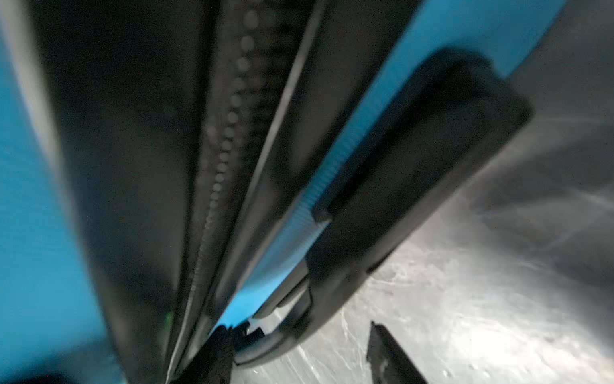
**Question:** depth of pixel x=423, y=329
A rough figure will do.
**Answer:** Approximately 5 inches.

**Question:** How far is pixel x=469, y=279 away from pixel x=254, y=374? A rough figure will do.
**Answer:** approx 13 inches

**Question:** Taking depth into account, what's the distance between pixel x=423, y=329 and pixel x=351, y=370? A rough figure will do.
**Answer:** roughly 3 inches

**Question:** Out of pixel x=469, y=190 and pixel x=351, y=370, which is closer in?
**Answer:** It's pixel x=469, y=190.

**Question:** how far away is pixel x=469, y=279 from the camera in this shot
A rough figure will do.
**Answer:** Looks like 5 inches.

**Question:** What depth does the camera see pixel x=254, y=374 at? A rough figure will do.
**Answer:** I'd say 14 inches.

**Question:** Depth of pixel x=189, y=368 from the viewer? A rough figure will do.
**Answer:** Close to 3 inches.

